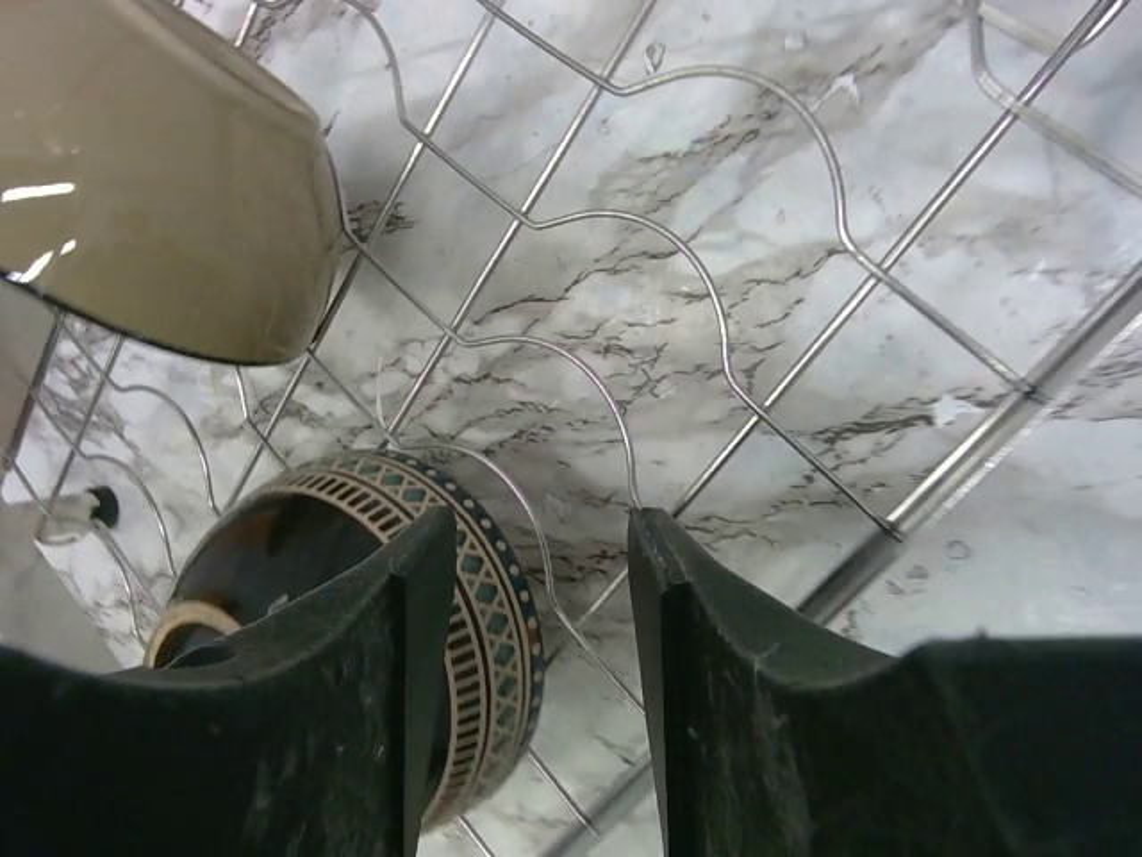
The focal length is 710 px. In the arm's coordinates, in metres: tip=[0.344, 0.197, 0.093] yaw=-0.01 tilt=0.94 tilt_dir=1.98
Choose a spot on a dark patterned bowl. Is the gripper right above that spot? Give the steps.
Dark patterned bowl: at (323, 516)
Where the gripper would land: (673, 479)
Gap right in the image ≈ -0.059 m
Gap up in the image ≈ -0.004 m
Image right, in the arm's axes = (cos(yaw), sin(yaw)) = (cos(-0.01), sin(-0.01)) = (1.000, -0.010)
Image up, in the arm's axes = (-sin(yaw), cos(yaw)) = (0.010, 1.000)
Move = gap right × image right + gap up × image up = -0.059 × (1.000, -0.010) + (-0.004) × (0.010, 1.000) = (-0.059, -0.003) m
Target = tip + move = (0.344, 0.197) + (-0.059, -0.003) = (0.285, 0.194) m
Distance to move = √((-0.059)² + (-0.003)²) = 0.059 m
Lined up (within 0.02 m)? 0.059 ≥ 0.02, so no
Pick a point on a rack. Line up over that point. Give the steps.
Rack: at (1028, 391)
Where the gripper would land: (673, 479)
Gap right in the image ≈ 0.094 m
Gap up in the image ≈ 0.027 m
Image right, in the arm's axes = (cos(yaw), sin(yaw)) = (cos(-0.01), sin(-0.01)) = (1.000, -0.010)
Image up, in the arm's axes = (-sin(yaw), cos(yaw)) = (0.010, 1.000)
Move = gap right × image right + gap up × image up = 0.094 × (1.000, -0.010) + 0.027 × (0.010, 1.000) = (0.094, 0.026) m
Target = tip + move = (0.344, 0.197) + (0.094, 0.026) = (0.438, 0.223) m
Distance to move = √(0.094² + 0.026²) = 0.098 m
Lined up before moving (within 0.02 m)? 0.098 ≥ 0.02, so no
